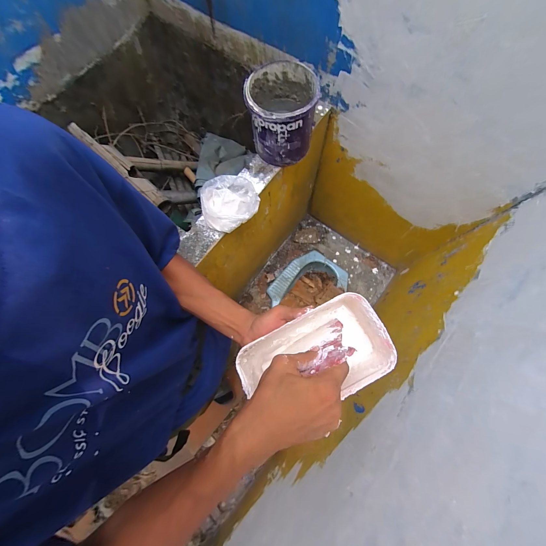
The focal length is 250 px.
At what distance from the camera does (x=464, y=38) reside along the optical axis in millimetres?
516

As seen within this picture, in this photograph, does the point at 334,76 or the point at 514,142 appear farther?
the point at 334,76

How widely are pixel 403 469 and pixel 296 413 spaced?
0.397 meters

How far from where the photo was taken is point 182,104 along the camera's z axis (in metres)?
1.347

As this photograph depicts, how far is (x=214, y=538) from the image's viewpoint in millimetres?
1163

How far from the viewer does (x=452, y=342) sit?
574 mm

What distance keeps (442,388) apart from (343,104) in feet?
2.744

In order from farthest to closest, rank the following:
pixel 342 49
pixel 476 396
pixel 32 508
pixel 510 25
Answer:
1. pixel 342 49
2. pixel 510 25
3. pixel 476 396
4. pixel 32 508

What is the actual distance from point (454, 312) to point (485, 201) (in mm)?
392

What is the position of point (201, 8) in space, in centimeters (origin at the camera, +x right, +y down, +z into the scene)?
(-23.9, -88.9, 83.8)

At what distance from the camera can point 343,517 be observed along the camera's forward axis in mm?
516

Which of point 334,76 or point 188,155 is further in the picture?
point 188,155

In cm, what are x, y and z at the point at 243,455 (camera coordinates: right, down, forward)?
(-2.7, 16.6, 22.8)

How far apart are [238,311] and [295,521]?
676 mm

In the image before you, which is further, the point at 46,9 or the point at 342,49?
the point at 46,9

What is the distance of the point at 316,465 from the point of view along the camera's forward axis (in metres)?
0.786

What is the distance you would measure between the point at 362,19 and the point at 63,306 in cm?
83.9

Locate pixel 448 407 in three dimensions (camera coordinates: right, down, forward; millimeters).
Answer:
(324, 248, 461)

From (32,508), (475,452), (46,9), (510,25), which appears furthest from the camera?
(46,9)

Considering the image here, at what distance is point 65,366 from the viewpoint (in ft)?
0.706

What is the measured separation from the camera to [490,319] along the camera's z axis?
51.8 centimetres

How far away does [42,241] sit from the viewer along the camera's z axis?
0.191 m

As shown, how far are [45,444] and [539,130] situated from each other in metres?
0.983
